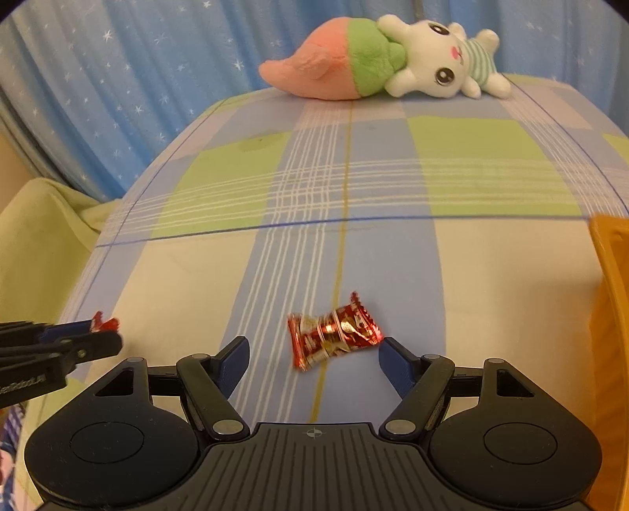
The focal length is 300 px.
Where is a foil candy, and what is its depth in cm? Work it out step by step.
Position in the image: (334, 330)
Edges: (291, 345), (370, 316)
Apparent size = sqrt((370 - 291)^2 + (345 - 316)^2) = 84 px
Physical size: about 5.0 cm
Depth = focal length * physical size / apparent size = 300 * 5.0 / 84 = 17.9 cm
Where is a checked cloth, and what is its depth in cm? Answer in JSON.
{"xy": [491, 275], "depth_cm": 17.2}
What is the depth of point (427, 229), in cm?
20.8
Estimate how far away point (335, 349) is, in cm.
16.9
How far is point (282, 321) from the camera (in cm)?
19.4
